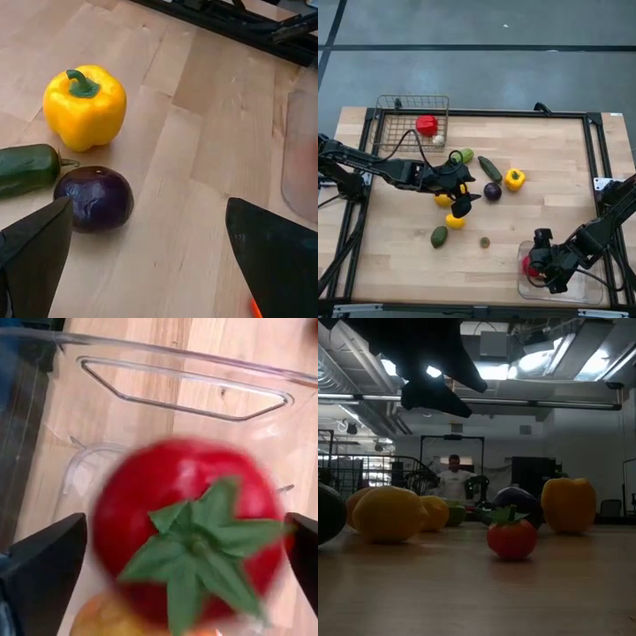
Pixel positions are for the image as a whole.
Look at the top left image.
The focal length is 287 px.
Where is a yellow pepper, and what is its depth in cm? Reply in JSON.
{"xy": [85, 105], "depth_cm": 25.0}
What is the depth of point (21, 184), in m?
0.26
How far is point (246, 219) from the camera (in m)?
0.09
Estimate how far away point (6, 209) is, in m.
0.26
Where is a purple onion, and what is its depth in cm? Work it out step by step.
Position in the image: (95, 198)
Opposite edges: (74, 169), (117, 227)
Apparent size = √((117 - 74)² + (227 - 169)²) = 72 px
Physical size ≈ 6.1 cm
Depth = focal length · physical size / apparent size = 287 · 6.1 / 72 = 24.3 cm
